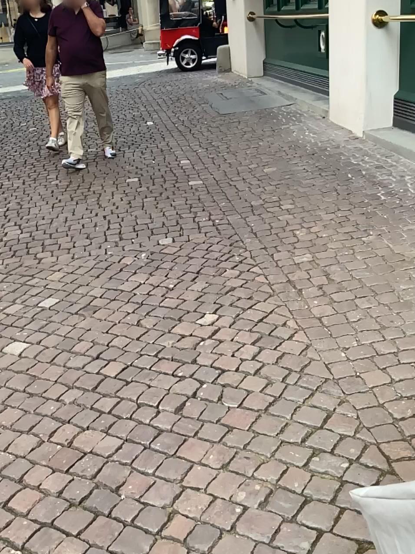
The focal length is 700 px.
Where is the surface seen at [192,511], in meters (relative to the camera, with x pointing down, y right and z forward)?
(0.71, -0.04, 2.11)

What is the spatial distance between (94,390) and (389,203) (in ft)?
8.39

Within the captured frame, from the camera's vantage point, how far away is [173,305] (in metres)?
3.50

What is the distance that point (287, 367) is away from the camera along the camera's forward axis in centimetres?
282

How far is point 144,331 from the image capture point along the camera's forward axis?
3.27 meters

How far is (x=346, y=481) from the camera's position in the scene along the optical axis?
7.05ft

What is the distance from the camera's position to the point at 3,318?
3.62 m

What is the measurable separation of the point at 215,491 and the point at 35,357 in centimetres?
131

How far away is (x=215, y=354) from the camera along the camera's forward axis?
2.99m

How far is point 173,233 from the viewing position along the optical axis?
4.55 meters

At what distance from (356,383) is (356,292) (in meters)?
0.83

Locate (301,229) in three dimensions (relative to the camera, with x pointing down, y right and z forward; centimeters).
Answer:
(-29, 57, 433)

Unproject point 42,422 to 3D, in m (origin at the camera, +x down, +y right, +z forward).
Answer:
(0.57, -0.64, 2.66)

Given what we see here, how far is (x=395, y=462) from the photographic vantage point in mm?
2202

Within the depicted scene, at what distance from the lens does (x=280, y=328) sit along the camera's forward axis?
124 inches
